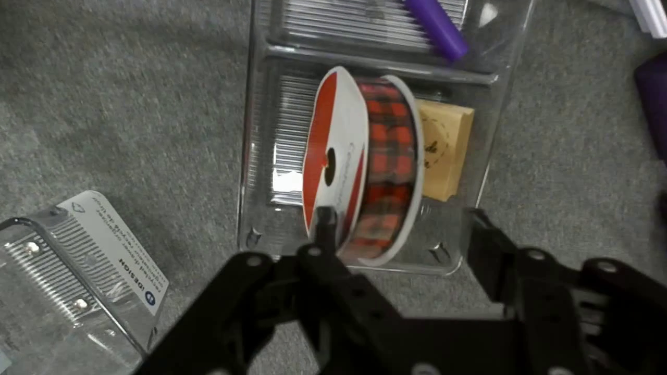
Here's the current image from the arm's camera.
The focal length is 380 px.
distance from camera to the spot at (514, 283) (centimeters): 12.1
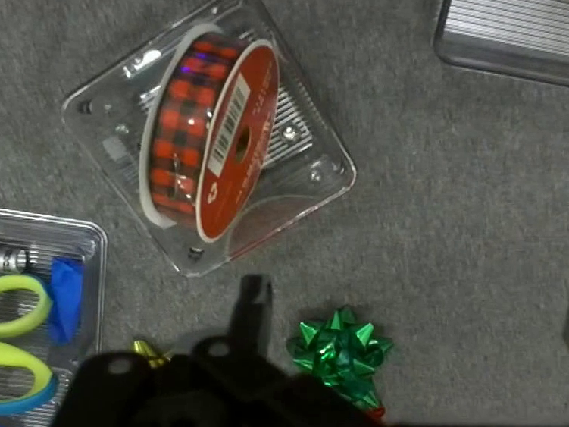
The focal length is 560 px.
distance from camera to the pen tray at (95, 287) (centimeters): 35.5
